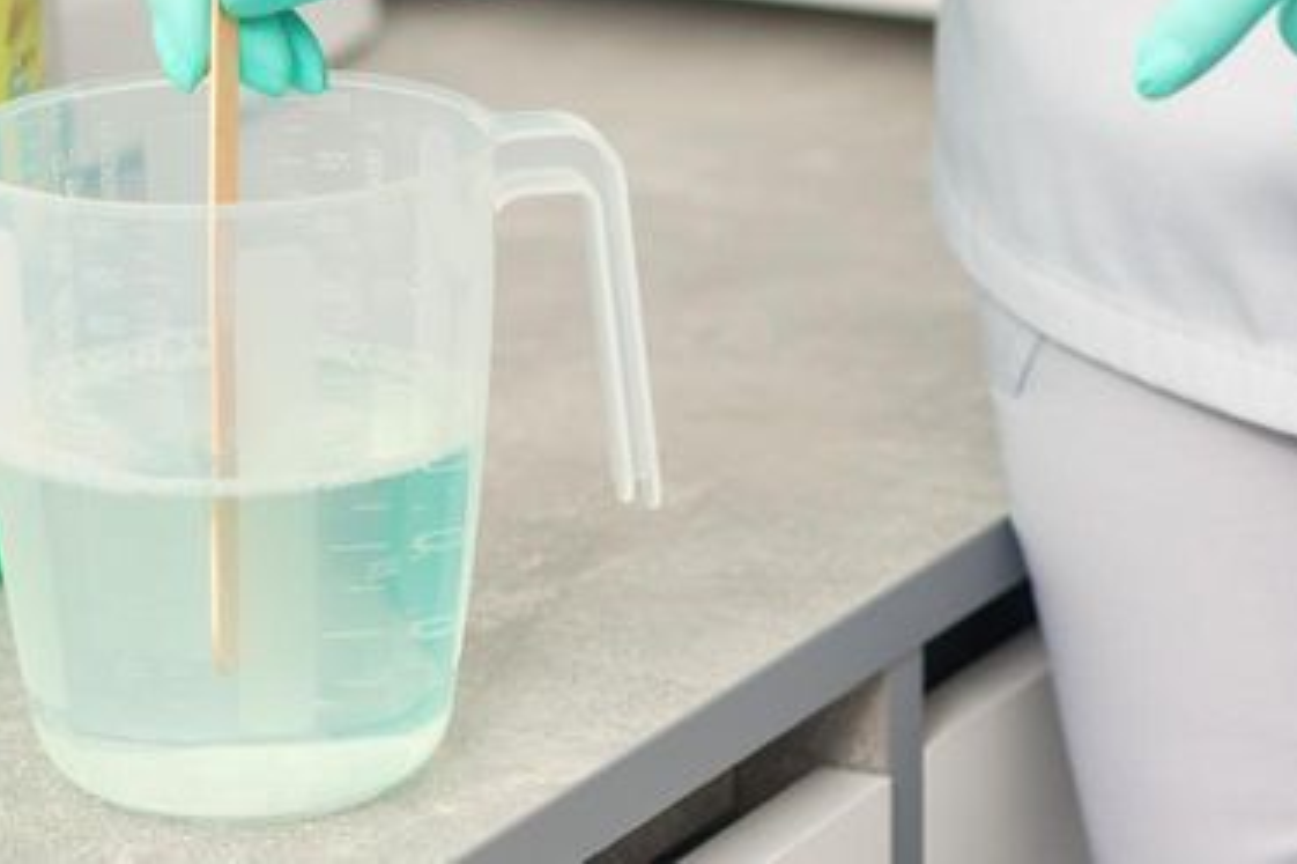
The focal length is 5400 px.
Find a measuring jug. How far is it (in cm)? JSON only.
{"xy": [324, 407], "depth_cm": 108.8}
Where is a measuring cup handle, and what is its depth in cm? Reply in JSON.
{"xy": [608, 272], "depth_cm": 113.9}
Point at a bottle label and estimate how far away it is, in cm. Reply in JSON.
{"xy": [12, 8], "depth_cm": 120.4}
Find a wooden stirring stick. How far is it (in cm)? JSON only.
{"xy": [220, 334], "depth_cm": 106.1}
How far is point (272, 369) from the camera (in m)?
1.080
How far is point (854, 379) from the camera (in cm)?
140.4
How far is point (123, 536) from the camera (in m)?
1.083
